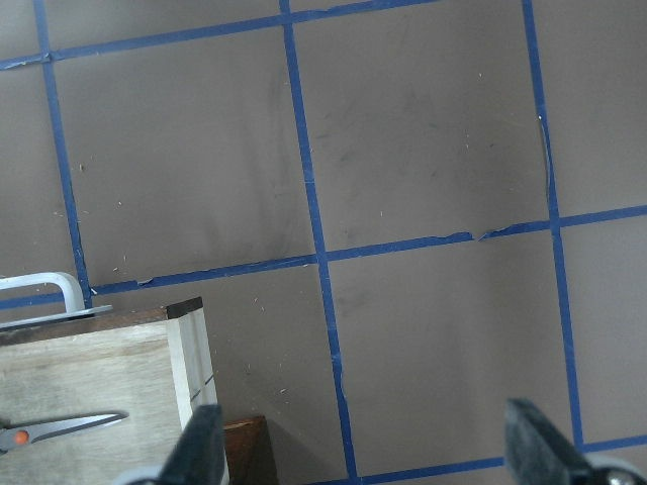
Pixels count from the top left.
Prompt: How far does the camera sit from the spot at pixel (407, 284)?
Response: It's about 0.477 m away.

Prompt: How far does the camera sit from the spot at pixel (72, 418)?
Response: It's about 0.361 m away.

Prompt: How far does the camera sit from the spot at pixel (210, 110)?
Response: It's about 0.467 m away.

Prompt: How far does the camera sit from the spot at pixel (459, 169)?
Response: It's about 0.470 m away.

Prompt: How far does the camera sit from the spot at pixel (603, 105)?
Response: It's about 0.465 m away.

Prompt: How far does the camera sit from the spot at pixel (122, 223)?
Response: It's about 0.475 m away.

